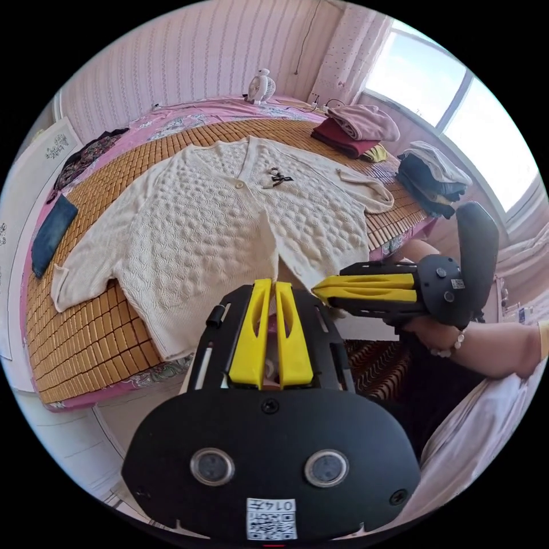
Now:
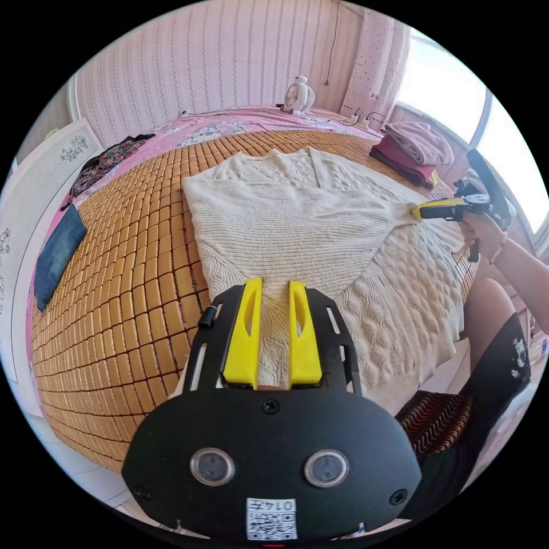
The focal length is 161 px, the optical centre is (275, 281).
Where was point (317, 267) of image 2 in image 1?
[220, 212]
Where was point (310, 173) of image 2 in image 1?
[241, 156]
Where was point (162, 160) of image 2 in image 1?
[134, 153]
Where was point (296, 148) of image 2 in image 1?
[240, 136]
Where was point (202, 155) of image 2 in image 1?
[165, 148]
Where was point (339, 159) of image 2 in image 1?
[272, 143]
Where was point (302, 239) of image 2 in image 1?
[215, 198]
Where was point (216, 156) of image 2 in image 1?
[175, 148]
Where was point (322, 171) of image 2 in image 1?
[252, 154]
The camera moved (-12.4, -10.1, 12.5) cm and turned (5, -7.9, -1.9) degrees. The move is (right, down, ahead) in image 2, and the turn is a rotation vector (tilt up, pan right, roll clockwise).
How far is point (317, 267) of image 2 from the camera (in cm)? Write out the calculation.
Match in image 1: (220, 212)
Lens distortion: too large to triangulate
Depth ~ 20.8 cm
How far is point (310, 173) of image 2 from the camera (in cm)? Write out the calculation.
Match in image 1: (241, 156)
Lens distortion: too large to triangulate
Depth ~ 34.3 cm
